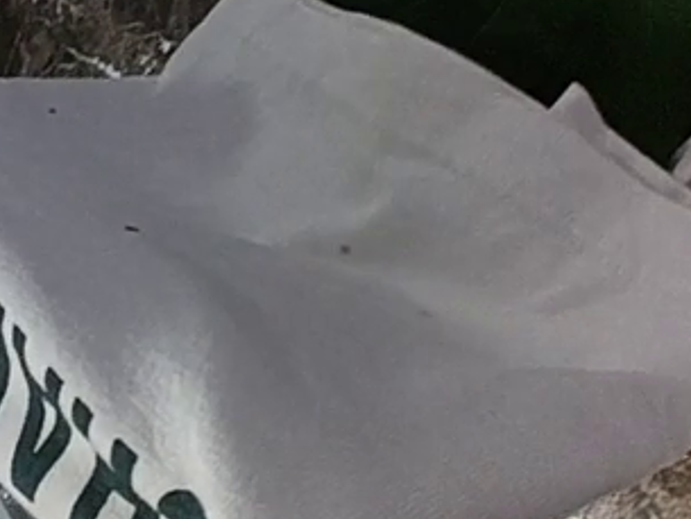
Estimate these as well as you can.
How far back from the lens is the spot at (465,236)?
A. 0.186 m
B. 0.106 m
A
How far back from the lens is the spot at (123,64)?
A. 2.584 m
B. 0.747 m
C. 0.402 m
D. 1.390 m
C
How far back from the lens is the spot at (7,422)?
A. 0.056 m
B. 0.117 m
B
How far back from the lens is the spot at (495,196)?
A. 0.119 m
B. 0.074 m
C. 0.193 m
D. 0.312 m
C
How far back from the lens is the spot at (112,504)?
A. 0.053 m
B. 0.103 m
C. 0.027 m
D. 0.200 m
B
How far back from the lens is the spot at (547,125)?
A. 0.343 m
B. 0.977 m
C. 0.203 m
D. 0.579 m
C
